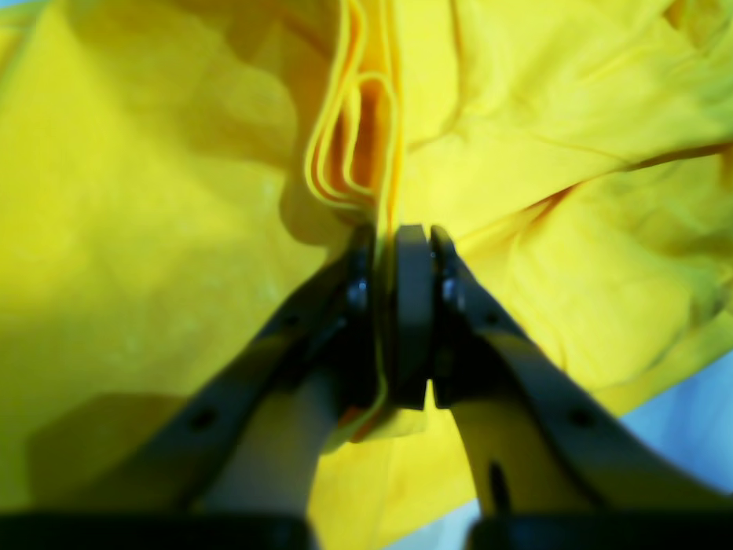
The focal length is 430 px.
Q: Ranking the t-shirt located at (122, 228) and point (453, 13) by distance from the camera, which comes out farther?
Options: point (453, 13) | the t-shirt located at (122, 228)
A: point (453, 13)
